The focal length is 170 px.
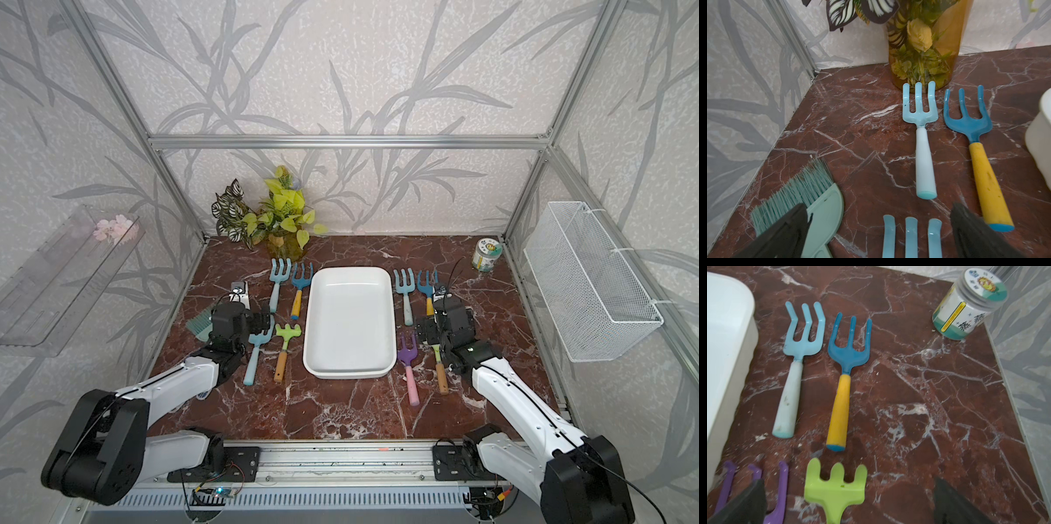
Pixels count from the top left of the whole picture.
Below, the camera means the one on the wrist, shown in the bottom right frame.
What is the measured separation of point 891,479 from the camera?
236 millimetres

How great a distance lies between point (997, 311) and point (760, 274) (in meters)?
0.556

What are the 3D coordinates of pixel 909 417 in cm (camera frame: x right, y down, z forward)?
(4.5, 3.2, 28.0)

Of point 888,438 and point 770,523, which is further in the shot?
point 888,438

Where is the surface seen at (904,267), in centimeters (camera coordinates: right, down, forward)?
(6.2, -31.0, 45.2)

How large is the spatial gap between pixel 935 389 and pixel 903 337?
0.109m

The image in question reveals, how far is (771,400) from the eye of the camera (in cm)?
21.7

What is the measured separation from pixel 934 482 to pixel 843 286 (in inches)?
14.56

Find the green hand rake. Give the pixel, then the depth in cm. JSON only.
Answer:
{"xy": [835, 488], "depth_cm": 19.9}

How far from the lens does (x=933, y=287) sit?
43.0 centimetres

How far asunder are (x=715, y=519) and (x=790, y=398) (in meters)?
0.163

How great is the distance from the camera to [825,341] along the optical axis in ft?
0.927

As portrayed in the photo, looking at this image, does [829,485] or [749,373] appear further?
[749,373]

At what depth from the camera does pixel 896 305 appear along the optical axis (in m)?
0.369

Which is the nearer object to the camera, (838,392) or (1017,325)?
(838,392)

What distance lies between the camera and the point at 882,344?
31.9 cm

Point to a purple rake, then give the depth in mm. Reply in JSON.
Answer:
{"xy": [783, 491], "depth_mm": 184}

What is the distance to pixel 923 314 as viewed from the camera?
1.255 feet

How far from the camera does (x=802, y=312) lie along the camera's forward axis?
288 mm
